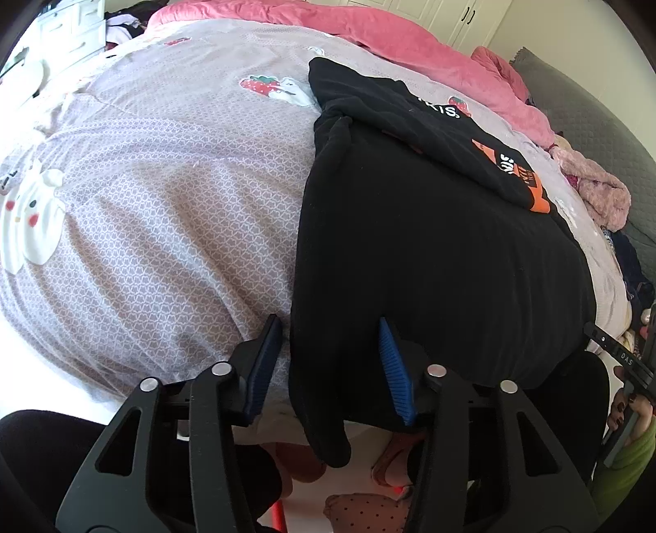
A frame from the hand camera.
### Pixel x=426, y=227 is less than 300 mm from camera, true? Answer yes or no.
yes

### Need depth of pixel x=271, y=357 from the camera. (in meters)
Close to 0.093 m.

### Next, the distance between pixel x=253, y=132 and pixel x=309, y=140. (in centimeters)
It comes to 4.1 cm.

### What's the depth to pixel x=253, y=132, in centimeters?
Close to 15.9 cm.

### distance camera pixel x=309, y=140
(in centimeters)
Close to 17.1 cm.

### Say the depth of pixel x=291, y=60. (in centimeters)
Depth: 28.8 cm.

